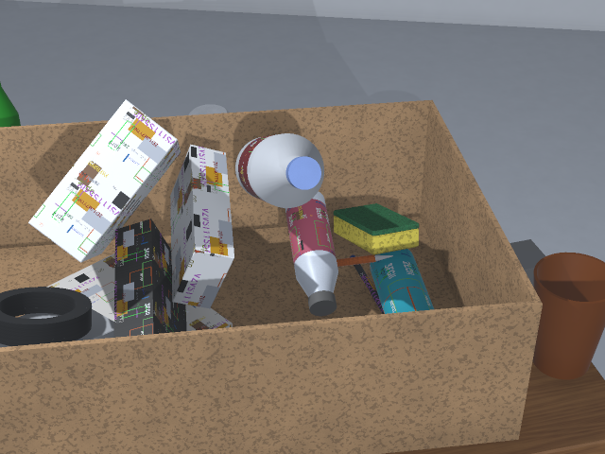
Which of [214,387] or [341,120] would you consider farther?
[341,120]

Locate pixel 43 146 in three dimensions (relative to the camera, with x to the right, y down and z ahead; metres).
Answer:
(-0.305, -0.095, 1.138)

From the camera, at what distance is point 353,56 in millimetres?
3645

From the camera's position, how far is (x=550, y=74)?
11.528ft

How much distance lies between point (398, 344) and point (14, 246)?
0.576m

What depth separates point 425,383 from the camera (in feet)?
2.910

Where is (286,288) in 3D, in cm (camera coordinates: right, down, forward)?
(-1.8, 7.3, 114.1)

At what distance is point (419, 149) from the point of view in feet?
3.970

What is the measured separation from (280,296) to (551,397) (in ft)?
1.073

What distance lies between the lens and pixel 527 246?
1.126m

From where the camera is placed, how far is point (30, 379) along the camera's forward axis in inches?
32.35

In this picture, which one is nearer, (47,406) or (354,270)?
(47,406)

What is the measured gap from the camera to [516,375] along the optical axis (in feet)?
2.941

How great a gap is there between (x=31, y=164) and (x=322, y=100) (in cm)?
225.7

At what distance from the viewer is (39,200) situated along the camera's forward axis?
1178 millimetres

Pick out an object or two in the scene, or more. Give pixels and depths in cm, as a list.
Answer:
- sponge [376,228]: 108.5 cm
- bottle [281,169]: 91.5 cm

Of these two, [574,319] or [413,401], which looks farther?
[574,319]

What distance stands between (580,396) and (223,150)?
1.641ft
